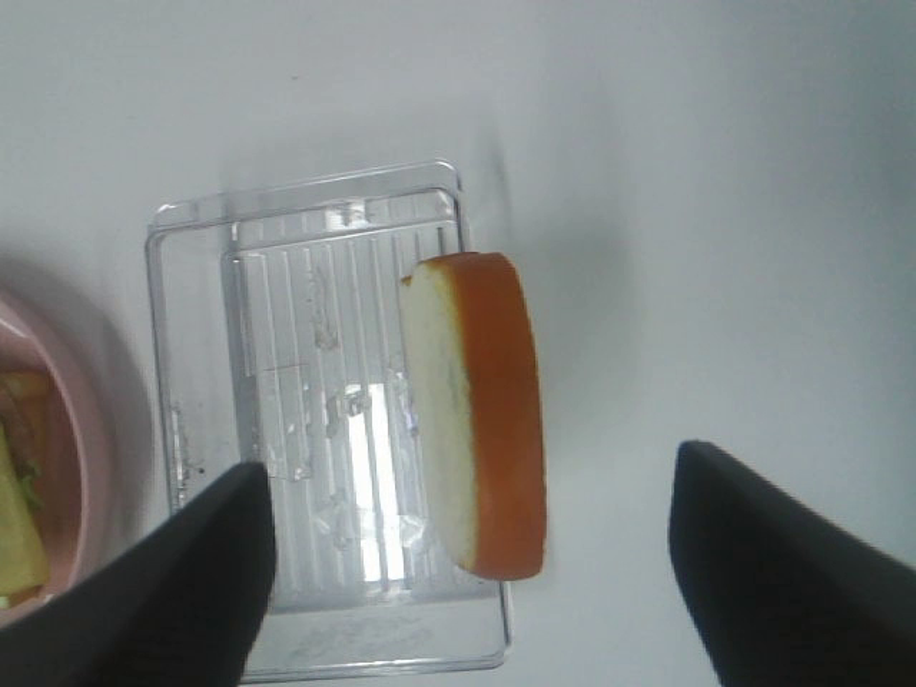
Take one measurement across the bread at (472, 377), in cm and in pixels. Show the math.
Physical size: about 9.3 cm
Edges: (457, 253), (498, 579)
Size in pixels = sqrt((498 - 457)^2 + (579 - 253)^2) = 329 px
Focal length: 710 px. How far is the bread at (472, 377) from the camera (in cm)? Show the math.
Depth = focal length * physical size / size in pixels = 710 * 9.3 / 329 = 20.1 cm
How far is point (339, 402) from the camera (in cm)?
33.2
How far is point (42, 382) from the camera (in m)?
0.342
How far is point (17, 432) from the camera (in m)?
0.321
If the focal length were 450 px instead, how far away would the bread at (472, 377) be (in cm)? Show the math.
Depth = focal length * physical size / size in pixels = 450 * 9.3 / 329 = 12.7 cm
